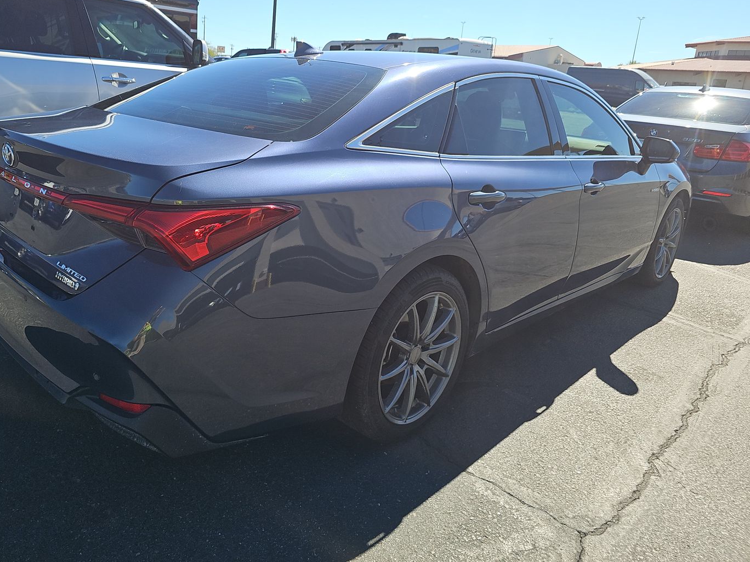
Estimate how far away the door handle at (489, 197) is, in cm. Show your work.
Endpoints: (468, 198), (506, 197)
Actual size ≈ 13.8 cm
Size in pixels = √((506 − 468)² + (198 − 197)²) = 38 px
Focal length ≈ 580 px
Depth = focal length × actual size / size in pixels = 580 × 13.8 / 38 = 210.6 cm
